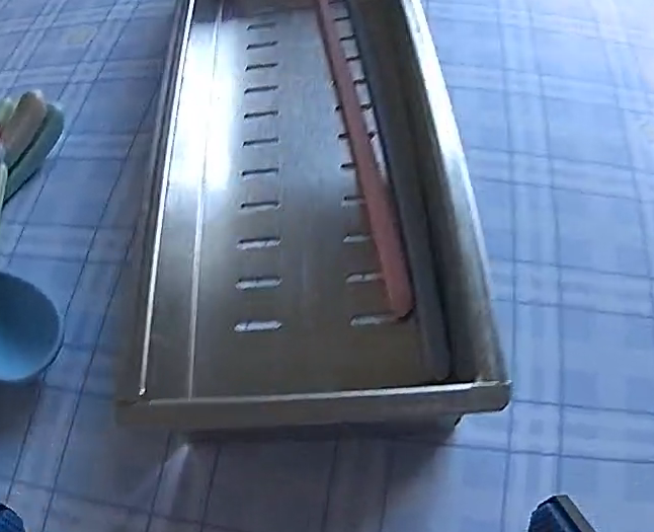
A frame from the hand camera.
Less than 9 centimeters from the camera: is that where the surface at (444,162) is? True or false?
False
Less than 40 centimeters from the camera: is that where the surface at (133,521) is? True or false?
True
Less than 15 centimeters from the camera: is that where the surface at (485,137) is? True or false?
False
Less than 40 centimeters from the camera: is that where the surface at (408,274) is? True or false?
True
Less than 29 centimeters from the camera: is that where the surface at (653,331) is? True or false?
True
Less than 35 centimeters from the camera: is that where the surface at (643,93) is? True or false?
True
